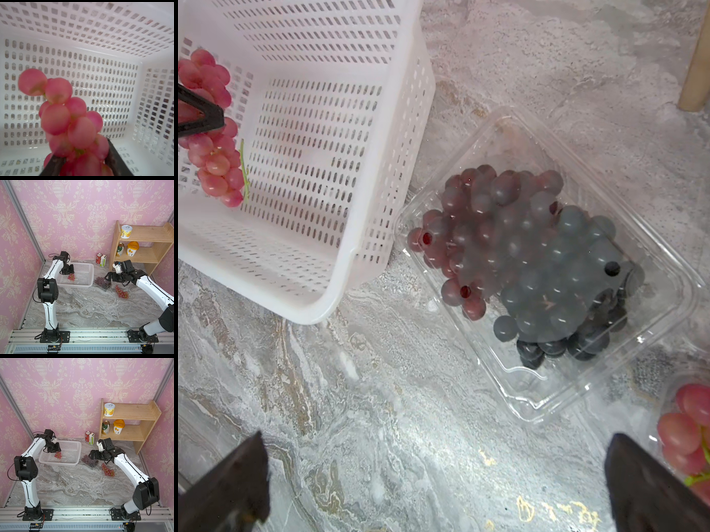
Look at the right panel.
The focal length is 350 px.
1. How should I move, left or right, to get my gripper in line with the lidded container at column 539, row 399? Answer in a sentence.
For alignment with the lidded container at column 539, row 399, the direction of travel is right.
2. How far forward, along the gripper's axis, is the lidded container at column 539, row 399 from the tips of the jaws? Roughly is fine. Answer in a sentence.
In the gripper's forward direction, the gap from the tips to the lidded container at column 539, row 399 measures 14 centimetres.
